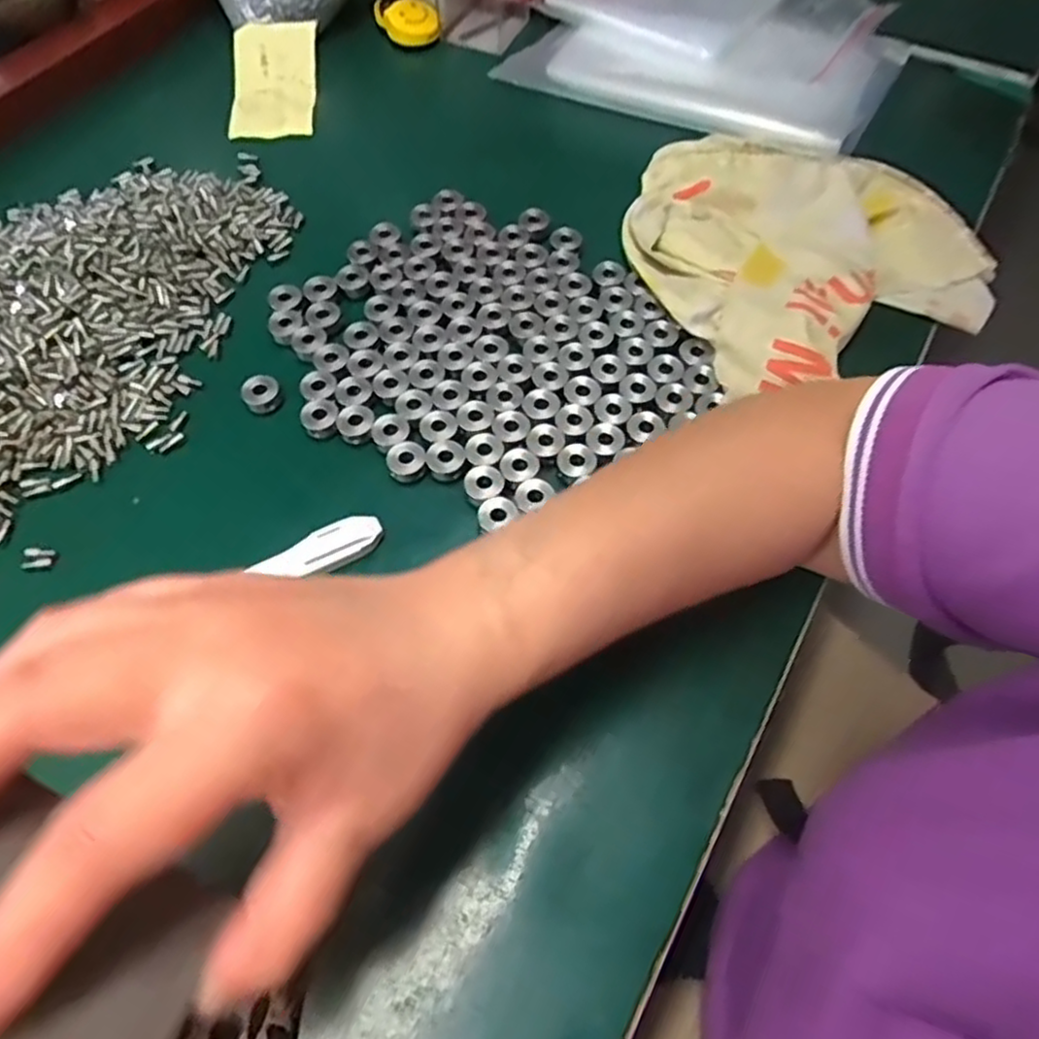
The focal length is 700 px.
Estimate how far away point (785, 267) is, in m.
0.408
